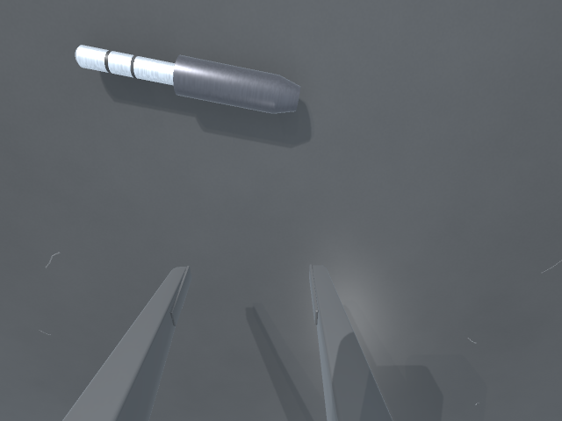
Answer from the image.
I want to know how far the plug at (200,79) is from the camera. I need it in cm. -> Approximately 9.5 cm.
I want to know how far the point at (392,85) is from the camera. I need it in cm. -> Approximately 10.5 cm.
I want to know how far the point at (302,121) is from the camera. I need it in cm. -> Approximately 11.1 cm.
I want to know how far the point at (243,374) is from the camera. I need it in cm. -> Approximately 18.3 cm.
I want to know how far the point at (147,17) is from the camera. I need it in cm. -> Approximately 9.7 cm.
